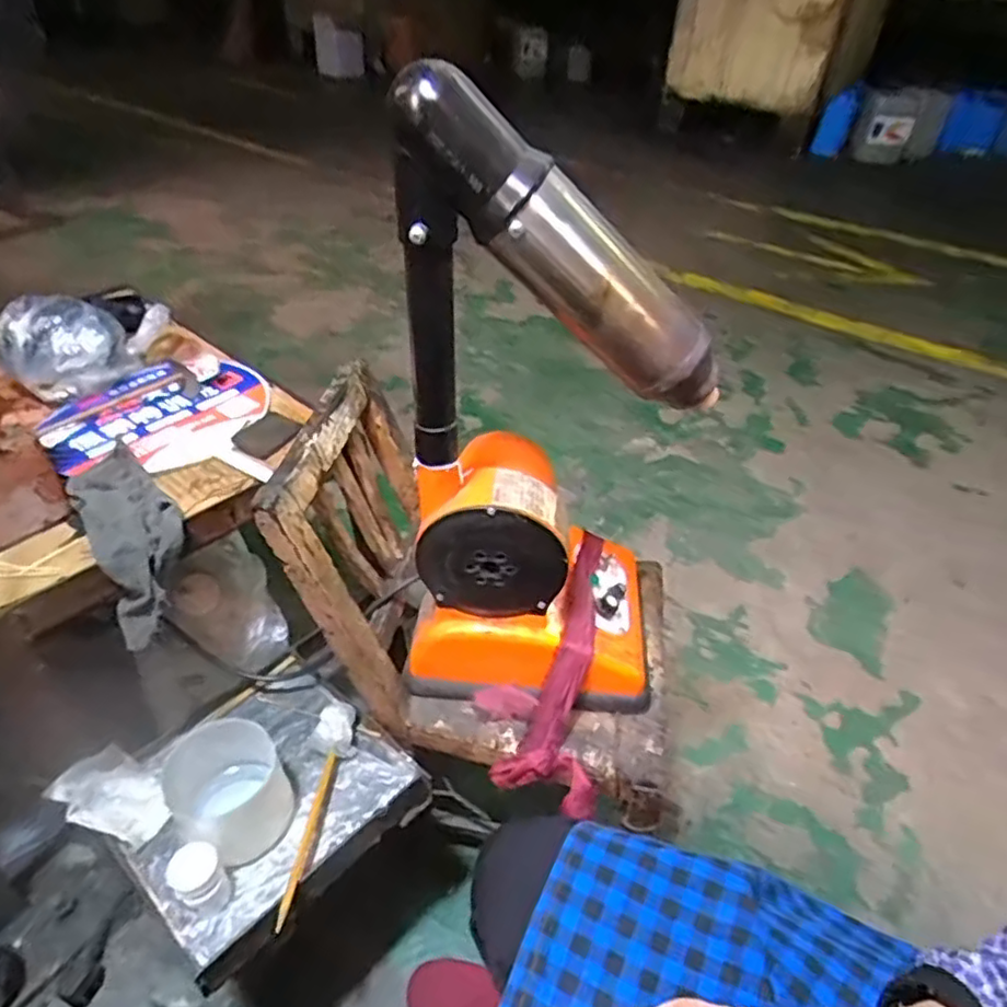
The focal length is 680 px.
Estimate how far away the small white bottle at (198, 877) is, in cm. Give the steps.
Opposite edges: (198, 840), (198, 913)
True span ~ 5.7 cm
Span in the image = 913 - 840 = 73 px
Distance from the camera = focal length * true span / span in the image = 680 * 5.7 / 73 = 53.1 cm
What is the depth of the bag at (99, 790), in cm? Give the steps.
Opposite edges: (66, 770), (166, 822)
True span ~ 9.8 cm
Span in the image = sqrt((166 - 66)**2 + (822 - 770)**2) = 113 px
Distance from the camera = focal length * true span / span in the image = 680 * 9.8 / 113 = 59.0 cm
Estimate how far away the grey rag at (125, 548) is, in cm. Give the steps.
Opposite edges: (80, 474), (147, 646)
True span ~ 15.7 cm
Span in the image = sqrt((147 - 80)**2 + (646 - 474)**2) = 185 px
Distance from the camera = focal length * true span / span in the image = 680 * 15.7 / 185 = 57.7 cm
